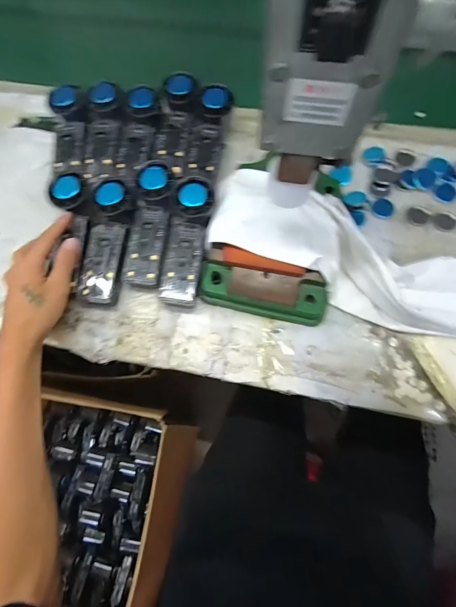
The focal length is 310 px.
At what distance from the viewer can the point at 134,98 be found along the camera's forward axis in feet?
1.48

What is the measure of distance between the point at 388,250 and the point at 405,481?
346mm

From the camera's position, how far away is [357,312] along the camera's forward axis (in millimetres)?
382

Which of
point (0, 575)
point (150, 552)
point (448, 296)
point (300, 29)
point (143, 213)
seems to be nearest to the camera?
point (300, 29)

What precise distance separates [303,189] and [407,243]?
7.80 inches

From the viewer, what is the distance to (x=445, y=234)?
0.42m

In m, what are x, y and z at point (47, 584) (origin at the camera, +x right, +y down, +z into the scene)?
(-0.160, 0.251, 0.280)

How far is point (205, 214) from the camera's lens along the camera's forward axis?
0.40 meters

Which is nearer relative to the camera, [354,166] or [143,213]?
[143,213]

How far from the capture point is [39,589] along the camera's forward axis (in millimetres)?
273

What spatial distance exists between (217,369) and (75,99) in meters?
0.44

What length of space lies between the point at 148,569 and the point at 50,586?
34.6 centimetres

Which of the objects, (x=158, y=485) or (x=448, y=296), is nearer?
(x=448, y=296)

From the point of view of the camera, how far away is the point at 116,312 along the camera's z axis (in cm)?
40.0

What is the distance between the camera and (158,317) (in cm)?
39.6

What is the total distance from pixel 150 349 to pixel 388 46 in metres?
0.34

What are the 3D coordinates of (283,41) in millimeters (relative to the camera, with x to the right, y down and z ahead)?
(32, -149, 179)

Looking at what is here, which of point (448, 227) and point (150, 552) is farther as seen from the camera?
point (150, 552)

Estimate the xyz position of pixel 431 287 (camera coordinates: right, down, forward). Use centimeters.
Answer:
(24.7, -2.0, 38.3)

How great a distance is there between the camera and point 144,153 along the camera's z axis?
45.2 centimetres

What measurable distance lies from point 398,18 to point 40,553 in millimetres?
469

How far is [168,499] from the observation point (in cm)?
60.8

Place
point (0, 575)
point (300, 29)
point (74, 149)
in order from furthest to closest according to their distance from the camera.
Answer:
point (74, 149), point (0, 575), point (300, 29)
